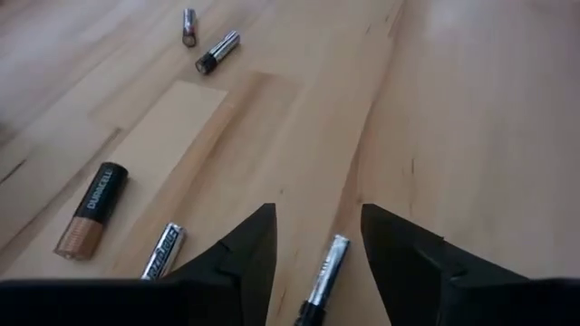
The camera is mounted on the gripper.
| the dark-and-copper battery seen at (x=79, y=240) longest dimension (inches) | 1.9 |
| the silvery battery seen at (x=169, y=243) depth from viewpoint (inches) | 5.3 |
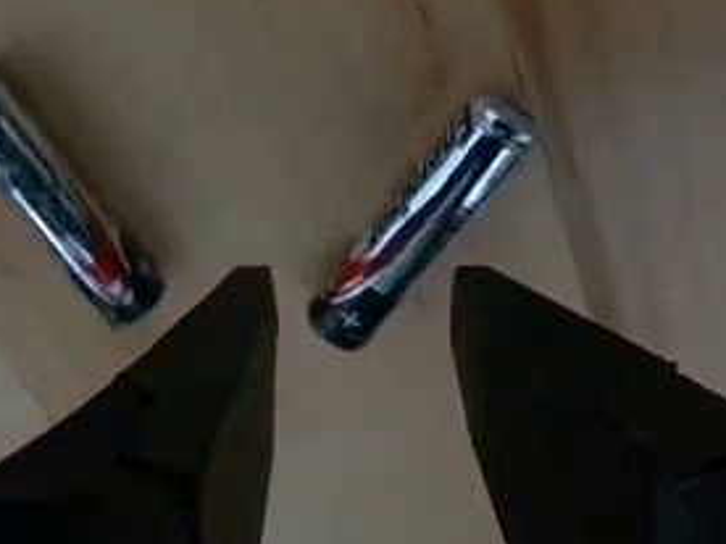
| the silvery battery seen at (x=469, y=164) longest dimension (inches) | 1.7 |
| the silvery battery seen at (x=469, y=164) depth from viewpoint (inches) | 4.4 |
